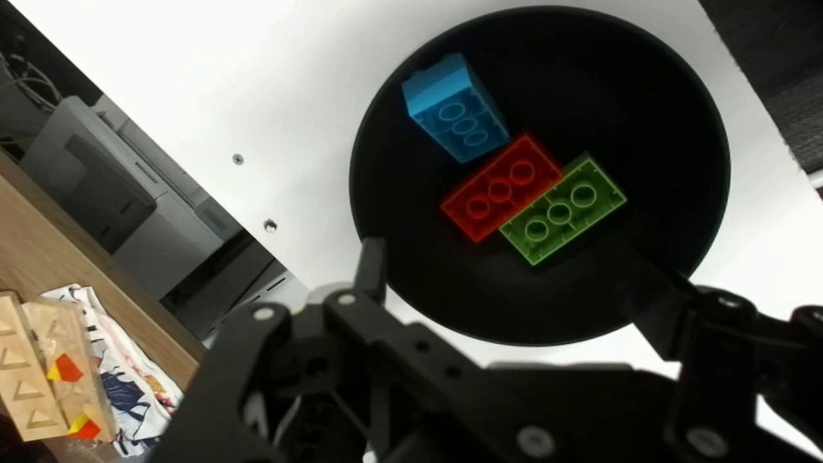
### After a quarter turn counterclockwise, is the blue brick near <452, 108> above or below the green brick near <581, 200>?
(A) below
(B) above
A

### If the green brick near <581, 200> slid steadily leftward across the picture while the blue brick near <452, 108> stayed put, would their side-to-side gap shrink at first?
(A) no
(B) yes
B

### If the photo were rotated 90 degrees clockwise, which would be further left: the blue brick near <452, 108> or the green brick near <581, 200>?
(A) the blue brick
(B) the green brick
B

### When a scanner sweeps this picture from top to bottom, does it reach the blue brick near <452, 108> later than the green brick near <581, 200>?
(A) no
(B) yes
A

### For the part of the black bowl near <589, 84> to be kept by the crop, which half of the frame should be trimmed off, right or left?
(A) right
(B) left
B

